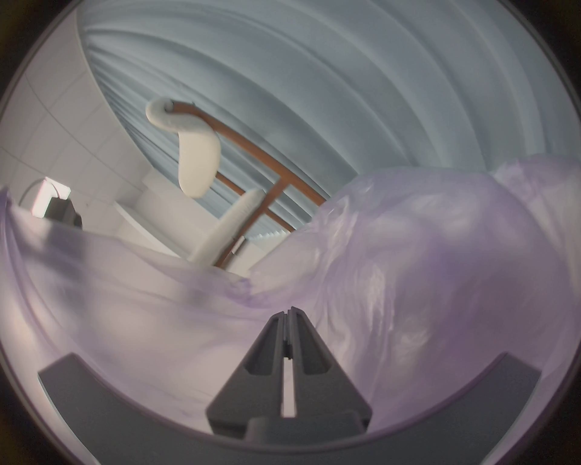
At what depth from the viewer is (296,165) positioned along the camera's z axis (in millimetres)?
532

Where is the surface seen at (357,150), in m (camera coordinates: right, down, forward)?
(0.173, -0.213, 0.356)

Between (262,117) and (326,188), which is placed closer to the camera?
(262,117)

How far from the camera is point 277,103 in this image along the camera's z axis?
0.377 m

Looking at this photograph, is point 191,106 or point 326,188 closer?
point 191,106

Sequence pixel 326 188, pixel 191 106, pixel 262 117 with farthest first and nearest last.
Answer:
1. pixel 326 188
2. pixel 262 117
3. pixel 191 106

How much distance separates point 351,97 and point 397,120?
0.126 meters

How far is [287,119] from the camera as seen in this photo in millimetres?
404

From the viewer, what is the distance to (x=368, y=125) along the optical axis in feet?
1.033

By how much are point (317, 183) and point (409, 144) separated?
1.053 feet

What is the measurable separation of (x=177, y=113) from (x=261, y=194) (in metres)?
0.274

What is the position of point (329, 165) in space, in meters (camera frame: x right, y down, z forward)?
(0.129, -0.222, 0.487)

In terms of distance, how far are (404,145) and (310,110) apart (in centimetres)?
26.1

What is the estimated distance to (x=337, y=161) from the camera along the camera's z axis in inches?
18.76

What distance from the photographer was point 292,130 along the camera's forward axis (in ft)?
1.396

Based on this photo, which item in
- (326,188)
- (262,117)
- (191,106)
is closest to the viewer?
(191,106)

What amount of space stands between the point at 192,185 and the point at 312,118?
1.670 feet

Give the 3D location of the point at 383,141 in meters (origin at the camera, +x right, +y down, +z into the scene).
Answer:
(0.239, -0.235, 0.333)

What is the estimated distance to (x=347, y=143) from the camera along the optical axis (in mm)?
350

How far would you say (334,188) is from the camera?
54.5 cm

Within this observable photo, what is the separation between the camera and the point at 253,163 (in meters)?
0.701

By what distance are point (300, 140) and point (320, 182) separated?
16.5cm
